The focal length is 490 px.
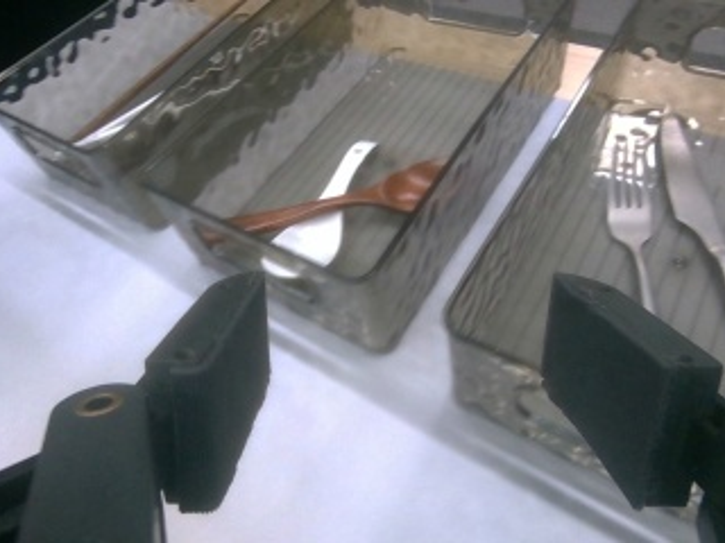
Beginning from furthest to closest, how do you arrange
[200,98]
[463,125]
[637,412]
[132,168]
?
[463,125] → [200,98] → [132,168] → [637,412]

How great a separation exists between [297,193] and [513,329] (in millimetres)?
173

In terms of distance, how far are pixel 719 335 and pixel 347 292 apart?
0.615ft

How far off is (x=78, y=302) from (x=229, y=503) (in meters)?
0.18

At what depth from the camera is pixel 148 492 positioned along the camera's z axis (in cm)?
5.0

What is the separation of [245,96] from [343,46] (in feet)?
0.38

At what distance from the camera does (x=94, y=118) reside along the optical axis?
1.392 ft

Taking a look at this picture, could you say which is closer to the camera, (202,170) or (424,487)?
(424,487)

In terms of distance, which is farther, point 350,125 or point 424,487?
point 350,125

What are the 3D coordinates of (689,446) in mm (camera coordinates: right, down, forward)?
(47, 25, 70)

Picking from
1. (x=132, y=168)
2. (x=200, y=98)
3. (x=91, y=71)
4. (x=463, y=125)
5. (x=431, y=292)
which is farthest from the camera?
(x=91, y=71)

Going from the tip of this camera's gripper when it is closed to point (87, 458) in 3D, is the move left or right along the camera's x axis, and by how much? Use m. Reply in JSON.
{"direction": "left", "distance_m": 0.039}

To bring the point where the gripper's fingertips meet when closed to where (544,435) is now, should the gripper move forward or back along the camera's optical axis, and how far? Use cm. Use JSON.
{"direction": "forward", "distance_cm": 10.4}

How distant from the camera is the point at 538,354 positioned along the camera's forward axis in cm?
25.2

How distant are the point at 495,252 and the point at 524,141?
0.15m

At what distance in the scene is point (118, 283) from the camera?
1.074 ft

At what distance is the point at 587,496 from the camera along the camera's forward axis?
8.46 inches

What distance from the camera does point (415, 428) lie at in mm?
244

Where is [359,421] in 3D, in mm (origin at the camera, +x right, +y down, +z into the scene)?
(-2, 76, 250)

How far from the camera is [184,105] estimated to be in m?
0.32

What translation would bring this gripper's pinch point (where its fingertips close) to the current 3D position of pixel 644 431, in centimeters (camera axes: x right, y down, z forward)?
(3.3, 1.7, -4.1)

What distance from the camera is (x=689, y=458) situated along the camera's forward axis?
0.07m

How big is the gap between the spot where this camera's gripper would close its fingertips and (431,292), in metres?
0.17

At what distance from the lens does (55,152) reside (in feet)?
1.07

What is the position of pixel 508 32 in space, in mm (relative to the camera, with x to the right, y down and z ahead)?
(108, -177, 362)

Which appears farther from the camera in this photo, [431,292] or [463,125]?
[463,125]

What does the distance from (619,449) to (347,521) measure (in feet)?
0.58
